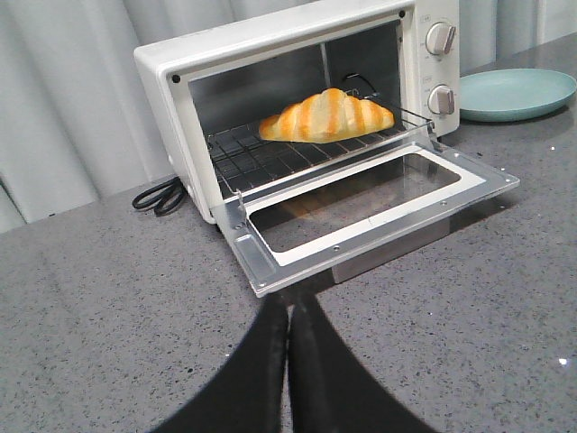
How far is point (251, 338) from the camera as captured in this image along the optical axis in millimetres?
88

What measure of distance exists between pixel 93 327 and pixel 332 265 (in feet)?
0.770

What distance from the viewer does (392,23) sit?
0.515 metres

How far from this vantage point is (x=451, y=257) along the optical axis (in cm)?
41.6

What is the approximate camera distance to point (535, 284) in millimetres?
368

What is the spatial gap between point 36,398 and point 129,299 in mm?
116

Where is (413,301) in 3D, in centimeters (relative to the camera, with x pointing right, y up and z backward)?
(10.5, -8.7, -37.6)

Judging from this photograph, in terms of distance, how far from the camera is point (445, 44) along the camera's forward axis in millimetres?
506

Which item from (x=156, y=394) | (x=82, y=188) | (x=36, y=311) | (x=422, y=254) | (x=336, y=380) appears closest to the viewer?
(x=336, y=380)

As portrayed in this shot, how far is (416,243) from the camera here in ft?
1.414

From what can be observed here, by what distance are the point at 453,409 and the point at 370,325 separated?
9.0 centimetres

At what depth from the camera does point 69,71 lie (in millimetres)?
600

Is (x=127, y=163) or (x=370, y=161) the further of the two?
(x=127, y=163)

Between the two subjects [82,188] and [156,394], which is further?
[82,188]

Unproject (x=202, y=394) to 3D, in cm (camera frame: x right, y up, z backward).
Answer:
(-1.3, -3.0, -7.0)

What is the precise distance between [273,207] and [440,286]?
9.13 inches

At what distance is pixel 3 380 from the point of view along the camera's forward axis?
387mm
